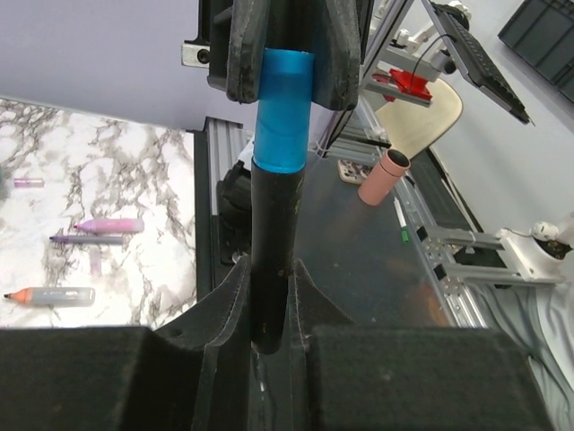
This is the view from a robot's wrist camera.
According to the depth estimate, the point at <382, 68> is 1.464 metres from the camera.
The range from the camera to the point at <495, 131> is 2.424 metres.
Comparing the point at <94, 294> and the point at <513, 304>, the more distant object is the point at <513, 304>.
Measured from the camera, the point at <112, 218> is 0.592 metres away.
